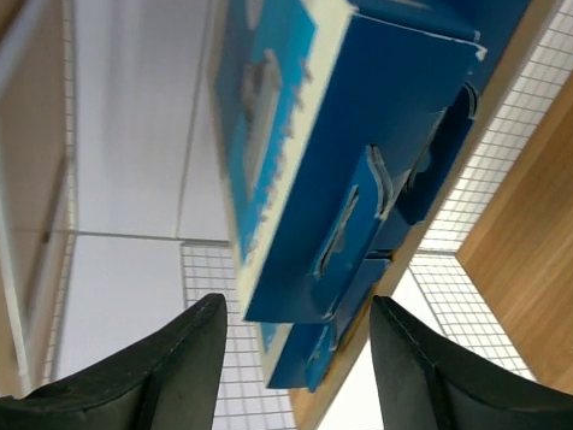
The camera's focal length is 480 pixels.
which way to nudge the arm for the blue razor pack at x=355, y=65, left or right My answer: right.
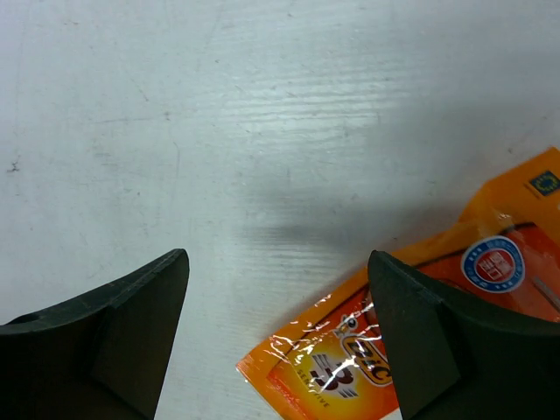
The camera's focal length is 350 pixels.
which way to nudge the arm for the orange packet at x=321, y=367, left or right My answer: right.
